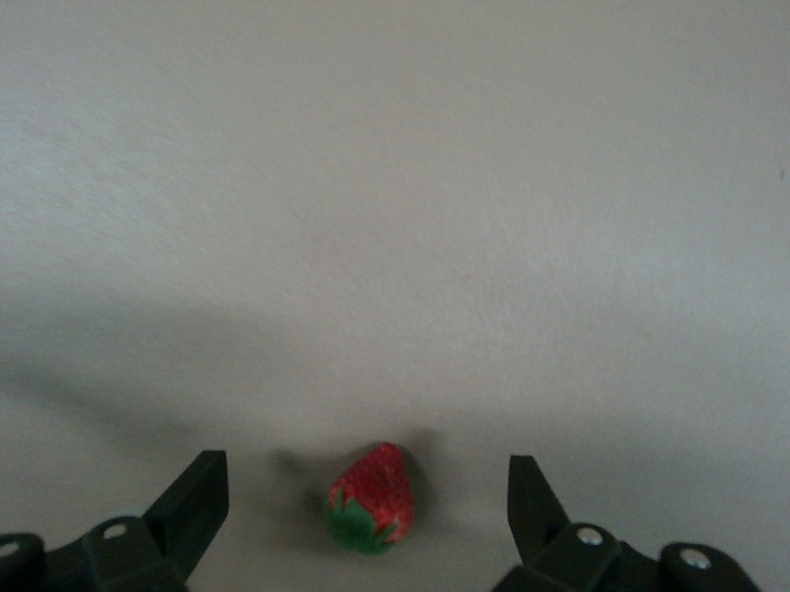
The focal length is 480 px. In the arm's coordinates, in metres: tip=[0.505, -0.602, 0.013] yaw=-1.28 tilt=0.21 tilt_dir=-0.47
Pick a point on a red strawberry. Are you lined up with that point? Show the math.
Red strawberry: at (368, 508)
Spot straight below the gripper: (368, 479)
Error right in the image ≈ -0.001 m
Error up in the image ≈ -0.009 m
Image right, in the arm's axes = (cos(yaw), sin(yaw)) = (cos(-1.28), sin(-1.28)) = (0.287, -0.958)
Image up, in the arm's axes = (-sin(yaw), cos(yaw)) = (0.958, 0.287)
Move = error right × image right + error up × image up = -0.001 × (0.287, -0.958) + (-0.009) × (0.958, 0.287) = (-0.009, -0.002) m
New position = tip + move = (0.505, -0.602) + (-0.009, -0.002) = (0.496, -0.604) m
Distance to move = √((-0.009)² + (-0.002)²) = 0.009 m
Lined up (within 0.02 m)? 0.009 < 0.02, so yes
